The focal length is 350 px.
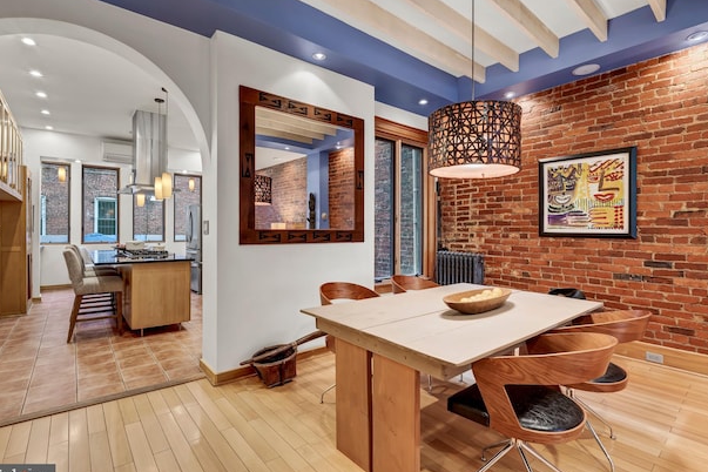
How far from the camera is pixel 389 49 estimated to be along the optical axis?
3508 millimetres

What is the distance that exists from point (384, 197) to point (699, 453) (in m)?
3.58

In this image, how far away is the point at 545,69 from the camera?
3.53 metres

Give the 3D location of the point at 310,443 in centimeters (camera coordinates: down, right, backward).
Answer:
(121, -25, -201)

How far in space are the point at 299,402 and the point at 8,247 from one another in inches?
194

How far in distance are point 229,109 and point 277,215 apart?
8.75ft

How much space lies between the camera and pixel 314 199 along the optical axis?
489 centimetres

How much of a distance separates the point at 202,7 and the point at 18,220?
4.44 meters

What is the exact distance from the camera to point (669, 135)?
314cm

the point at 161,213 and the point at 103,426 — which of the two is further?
the point at 161,213

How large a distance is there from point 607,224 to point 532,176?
3.05 feet

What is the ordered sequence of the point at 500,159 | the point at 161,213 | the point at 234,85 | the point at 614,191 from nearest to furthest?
1. the point at 500,159
2. the point at 234,85
3. the point at 614,191
4. the point at 161,213

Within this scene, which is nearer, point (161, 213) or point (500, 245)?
point (500, 245)

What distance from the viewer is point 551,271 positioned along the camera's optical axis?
12.8 ft

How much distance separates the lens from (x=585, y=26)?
10.6ft

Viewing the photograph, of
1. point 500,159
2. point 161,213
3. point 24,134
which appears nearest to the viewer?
point 500,159

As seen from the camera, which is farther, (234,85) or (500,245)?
(500,245)

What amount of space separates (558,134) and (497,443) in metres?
3.29

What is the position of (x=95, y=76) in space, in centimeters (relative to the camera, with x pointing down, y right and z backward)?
(-192, -312, -417)

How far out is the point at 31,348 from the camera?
11.4 ft

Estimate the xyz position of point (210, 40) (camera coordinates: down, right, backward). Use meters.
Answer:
(-1.60, -1.17, -2.85)

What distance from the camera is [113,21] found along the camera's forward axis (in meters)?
2.40

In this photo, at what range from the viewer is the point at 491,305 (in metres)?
2.14
